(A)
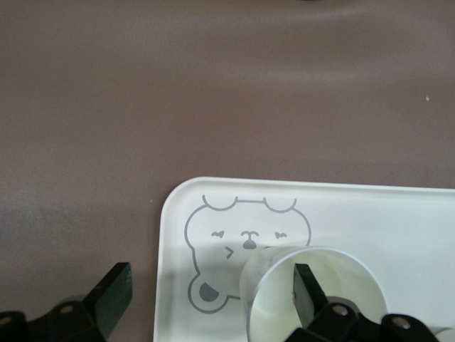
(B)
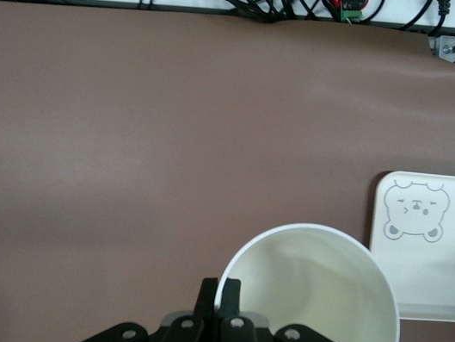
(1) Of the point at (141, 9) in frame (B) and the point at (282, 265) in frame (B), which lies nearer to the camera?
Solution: the point at (282, 265) in frame (B)
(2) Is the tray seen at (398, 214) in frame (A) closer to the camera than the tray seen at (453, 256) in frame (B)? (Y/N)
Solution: Y
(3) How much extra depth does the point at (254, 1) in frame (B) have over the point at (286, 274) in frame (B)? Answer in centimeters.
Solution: around 27.6 centimetres
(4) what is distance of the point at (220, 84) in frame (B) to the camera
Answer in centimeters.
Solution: around 48.0 centimetres
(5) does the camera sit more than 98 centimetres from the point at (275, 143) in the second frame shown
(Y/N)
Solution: N
